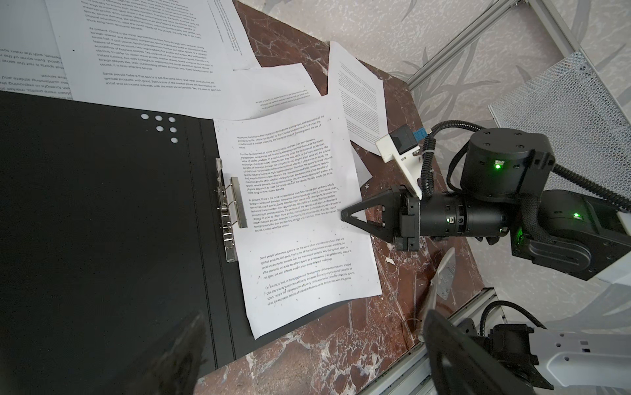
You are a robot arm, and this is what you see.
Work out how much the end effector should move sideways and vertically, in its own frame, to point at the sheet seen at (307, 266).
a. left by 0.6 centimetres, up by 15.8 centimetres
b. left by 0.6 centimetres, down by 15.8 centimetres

b. left by 0.6 centimetres, down by 15.8 centimetres

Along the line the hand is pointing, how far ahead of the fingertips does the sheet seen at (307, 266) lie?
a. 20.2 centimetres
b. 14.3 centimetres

a. 20.2 centimetres

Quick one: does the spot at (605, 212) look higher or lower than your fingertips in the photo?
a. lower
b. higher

b. higher

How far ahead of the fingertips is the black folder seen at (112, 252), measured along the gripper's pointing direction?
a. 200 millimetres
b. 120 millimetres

b. 120 millimetres

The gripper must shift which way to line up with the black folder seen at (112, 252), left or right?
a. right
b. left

b. left

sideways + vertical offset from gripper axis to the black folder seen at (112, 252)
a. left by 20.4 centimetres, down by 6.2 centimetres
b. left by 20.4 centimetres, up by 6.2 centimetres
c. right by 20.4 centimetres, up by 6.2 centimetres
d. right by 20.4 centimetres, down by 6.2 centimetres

a. left by 20.4 centimetres, down by 6.2 centimetres

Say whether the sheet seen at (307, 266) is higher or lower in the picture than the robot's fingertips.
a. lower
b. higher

b. higher

